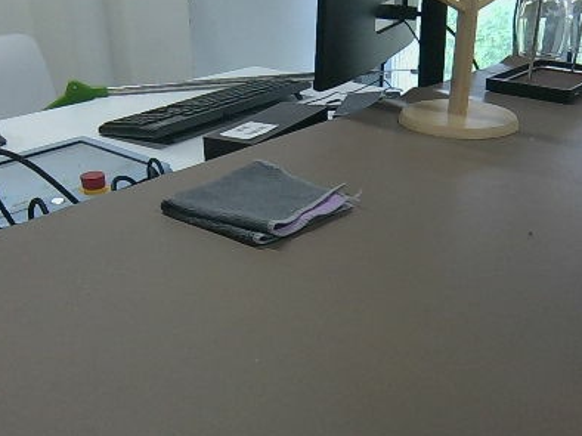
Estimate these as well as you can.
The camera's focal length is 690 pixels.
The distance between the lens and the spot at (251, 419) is 345 millimeters.
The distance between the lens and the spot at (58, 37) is 2514 millimeters.
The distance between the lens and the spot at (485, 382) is 367 millimeters.
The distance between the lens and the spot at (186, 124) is 1157 millimeters.
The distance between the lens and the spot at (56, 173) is 910 millimeters.
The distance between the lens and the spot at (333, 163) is 720 millimeters.
